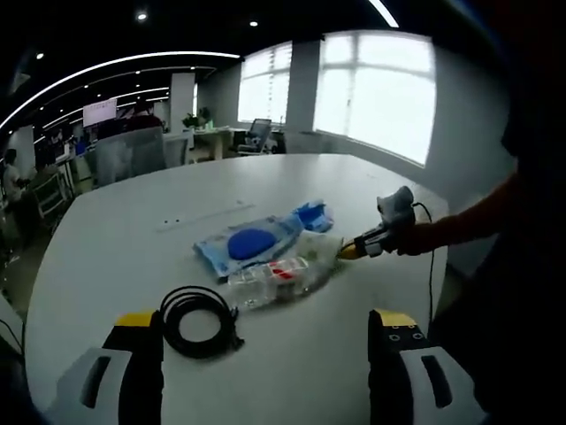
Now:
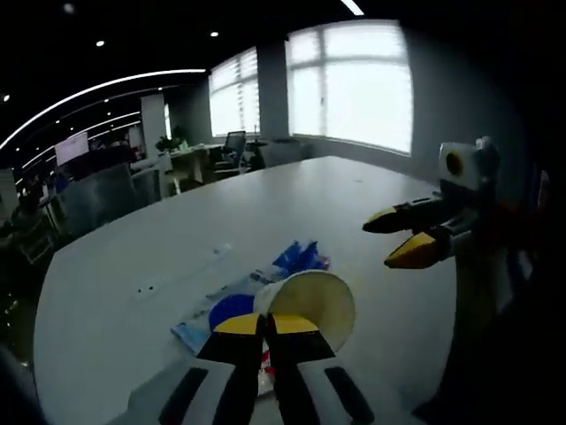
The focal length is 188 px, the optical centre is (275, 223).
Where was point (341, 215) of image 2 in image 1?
[349, 195]
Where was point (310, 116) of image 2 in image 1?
[335, 115]
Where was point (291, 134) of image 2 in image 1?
[314, 129]
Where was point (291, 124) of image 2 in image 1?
[316, 120]
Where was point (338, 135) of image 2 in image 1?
[359, 137]
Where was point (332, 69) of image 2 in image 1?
[362, 74]
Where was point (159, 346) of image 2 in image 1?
[176, 262]
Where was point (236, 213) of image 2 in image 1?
[259, 180]
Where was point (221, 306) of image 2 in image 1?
[240, 234]
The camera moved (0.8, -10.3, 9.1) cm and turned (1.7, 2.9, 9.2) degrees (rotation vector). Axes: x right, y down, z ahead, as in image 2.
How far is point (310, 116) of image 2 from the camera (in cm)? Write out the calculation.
Match in image 1: (335, 115)
Lens distortion: too large to triangulate
Estimated depth ~ 209.5 cm
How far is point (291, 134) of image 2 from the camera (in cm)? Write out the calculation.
Match in image 1: (314, 129)
Lens distortion: too large to triangulate
Estimated depth ~ 236.1 cm
